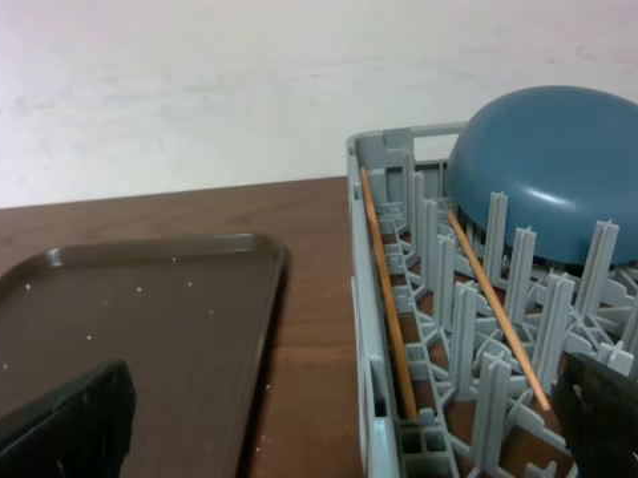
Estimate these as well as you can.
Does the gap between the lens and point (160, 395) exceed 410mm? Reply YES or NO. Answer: NO
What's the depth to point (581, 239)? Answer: 309mm
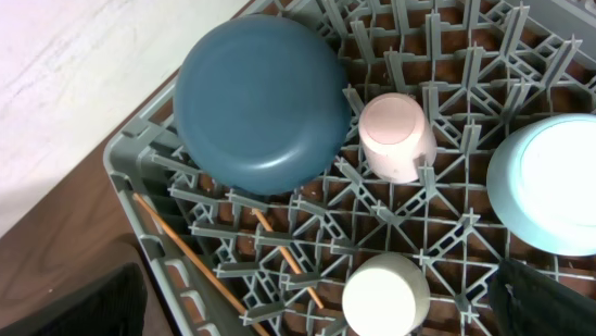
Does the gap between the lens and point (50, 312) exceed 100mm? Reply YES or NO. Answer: NO
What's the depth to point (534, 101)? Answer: 348mm
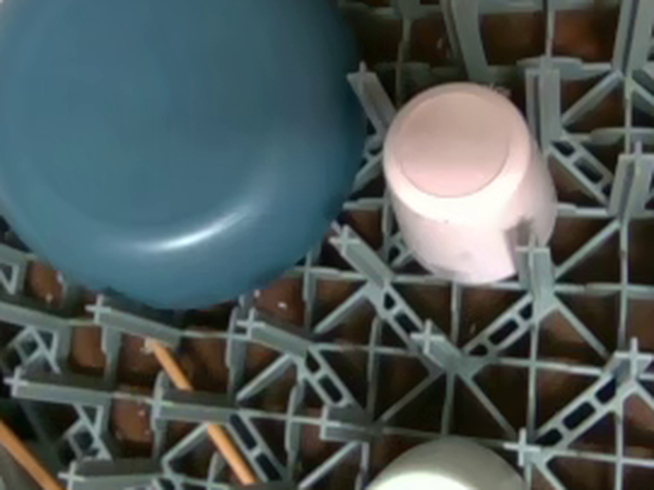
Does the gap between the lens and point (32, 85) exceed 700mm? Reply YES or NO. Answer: NO
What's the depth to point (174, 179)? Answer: 347mm
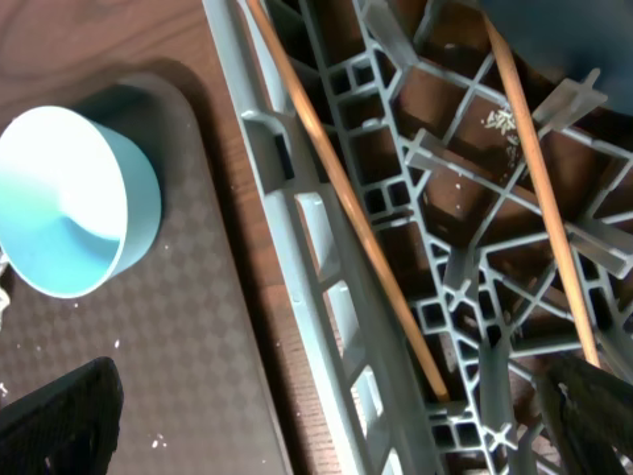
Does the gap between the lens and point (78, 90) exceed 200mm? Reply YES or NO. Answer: YES
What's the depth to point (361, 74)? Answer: 231mm
